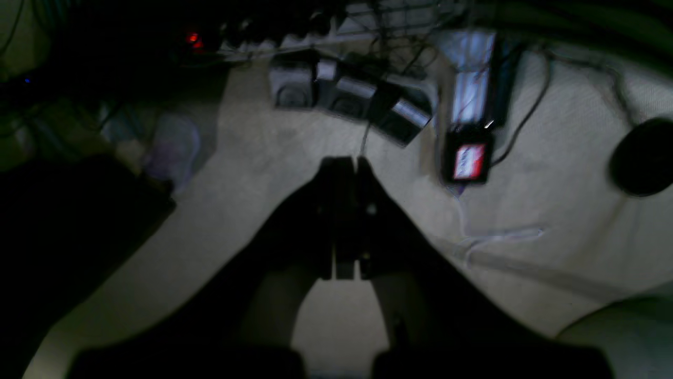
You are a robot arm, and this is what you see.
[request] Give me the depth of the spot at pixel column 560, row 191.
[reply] Estimated at 11.0 in.
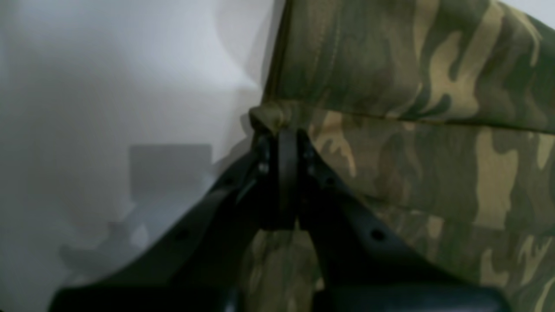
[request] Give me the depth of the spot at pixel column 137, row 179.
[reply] Estimated at 5.2 in.
